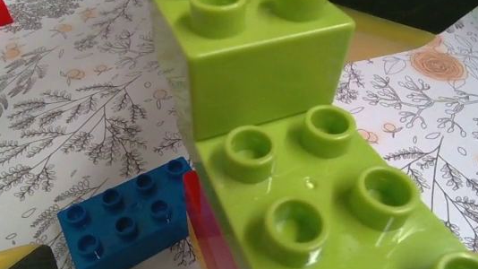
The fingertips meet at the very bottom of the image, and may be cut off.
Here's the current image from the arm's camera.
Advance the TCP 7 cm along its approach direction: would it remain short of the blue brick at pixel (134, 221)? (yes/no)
No.

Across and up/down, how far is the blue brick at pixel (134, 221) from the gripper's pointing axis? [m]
Left 0.037 m, down 0.025 m.

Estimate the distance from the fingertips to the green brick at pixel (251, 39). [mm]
62 mm.

